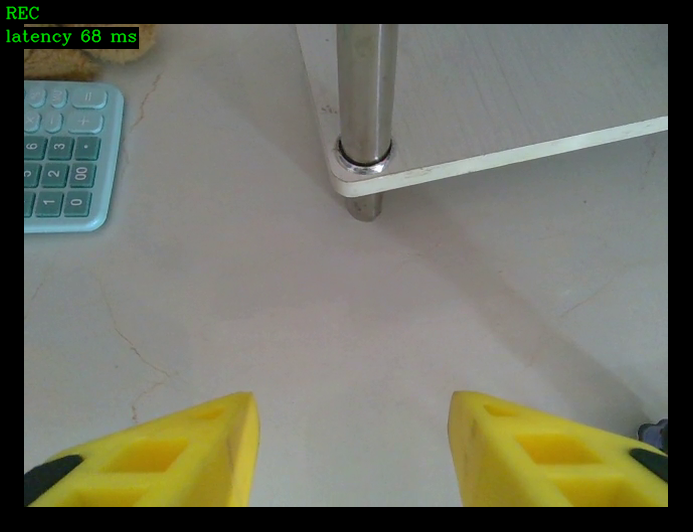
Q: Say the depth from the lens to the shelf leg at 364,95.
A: About 15.6 cm.
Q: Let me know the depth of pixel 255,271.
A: About 25.2 cm.
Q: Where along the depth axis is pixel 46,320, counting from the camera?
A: About 24.6 cm.
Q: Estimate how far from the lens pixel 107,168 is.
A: About 26.9 cm.
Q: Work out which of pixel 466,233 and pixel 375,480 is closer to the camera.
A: Pixel 375,480.
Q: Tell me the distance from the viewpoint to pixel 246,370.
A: About 23.2 cm.
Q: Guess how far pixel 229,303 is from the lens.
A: About 24.6 cm.
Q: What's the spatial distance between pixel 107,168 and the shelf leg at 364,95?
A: About 20.4 cm.
